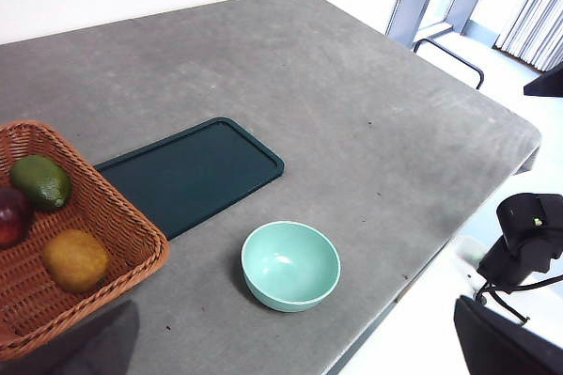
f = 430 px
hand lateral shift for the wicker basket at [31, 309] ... 28.0 centimetres to the left.
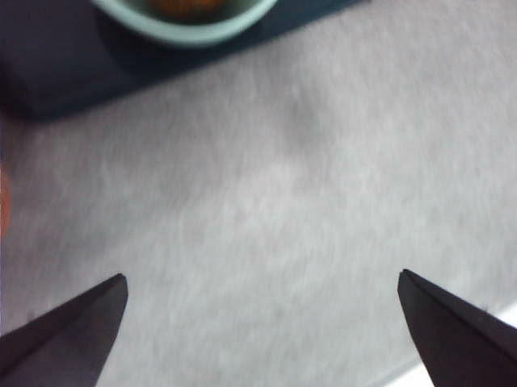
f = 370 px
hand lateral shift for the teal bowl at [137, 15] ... 6.3 centimetres to the left.
